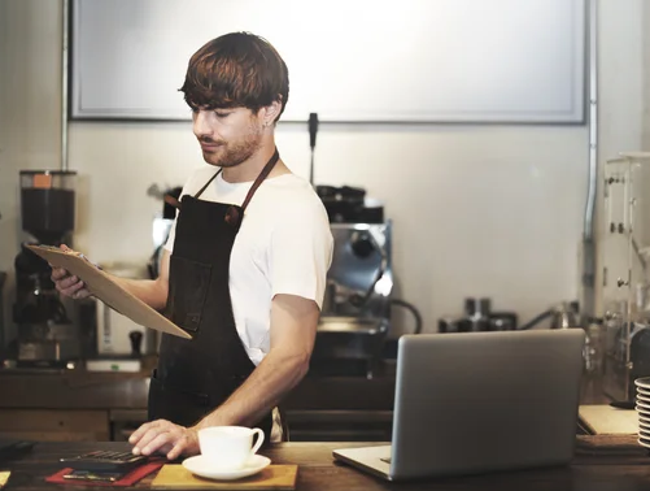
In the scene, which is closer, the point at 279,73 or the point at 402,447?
the point at 402,447

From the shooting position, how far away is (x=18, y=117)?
4355 millimetres

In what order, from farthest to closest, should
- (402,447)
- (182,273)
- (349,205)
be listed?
1. (349,205)
2. (182,273)
3. (402,447)

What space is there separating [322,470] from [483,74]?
8.59 ft

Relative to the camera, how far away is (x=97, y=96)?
4.34 m

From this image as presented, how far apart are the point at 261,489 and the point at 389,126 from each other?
104 inches

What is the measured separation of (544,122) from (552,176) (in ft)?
0.71

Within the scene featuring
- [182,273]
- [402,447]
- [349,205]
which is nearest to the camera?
[402,447]

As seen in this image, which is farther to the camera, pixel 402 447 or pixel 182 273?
pixel 182 273

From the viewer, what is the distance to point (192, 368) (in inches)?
107

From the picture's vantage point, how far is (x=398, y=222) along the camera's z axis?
14.4ft

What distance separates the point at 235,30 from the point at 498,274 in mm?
1446

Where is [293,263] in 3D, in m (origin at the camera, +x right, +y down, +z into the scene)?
(-0.07, 0.04, 2.58)

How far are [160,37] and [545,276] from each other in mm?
1830

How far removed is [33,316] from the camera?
406cm

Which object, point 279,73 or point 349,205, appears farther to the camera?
point 349,205

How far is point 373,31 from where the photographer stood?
4331mm

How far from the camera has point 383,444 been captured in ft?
7.54

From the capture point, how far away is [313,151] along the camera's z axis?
4281 millimetres

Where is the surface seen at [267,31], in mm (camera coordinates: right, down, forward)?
(-228, -852, 4328)

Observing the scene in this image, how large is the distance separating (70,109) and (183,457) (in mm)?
2534

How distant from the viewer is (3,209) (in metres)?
4.34

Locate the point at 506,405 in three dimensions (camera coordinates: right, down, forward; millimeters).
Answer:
(340, 300, 2034)
